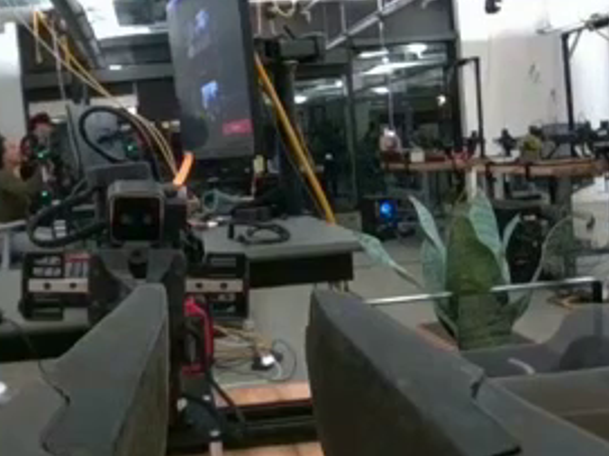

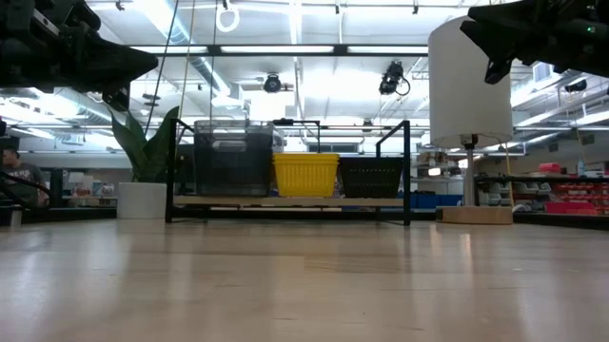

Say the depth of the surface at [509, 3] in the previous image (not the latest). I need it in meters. 5.38 m
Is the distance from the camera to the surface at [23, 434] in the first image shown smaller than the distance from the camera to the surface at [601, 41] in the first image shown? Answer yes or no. Yes
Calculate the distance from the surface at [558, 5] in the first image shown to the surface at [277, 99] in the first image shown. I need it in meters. 4.57 m
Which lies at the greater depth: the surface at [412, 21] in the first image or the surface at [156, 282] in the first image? The surface at [412, 21] in the first image
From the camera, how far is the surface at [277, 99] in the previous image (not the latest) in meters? 1.38 m
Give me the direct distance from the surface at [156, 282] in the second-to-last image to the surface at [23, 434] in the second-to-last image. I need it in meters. 0.49 m
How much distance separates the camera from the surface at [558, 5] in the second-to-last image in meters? 5.37 m
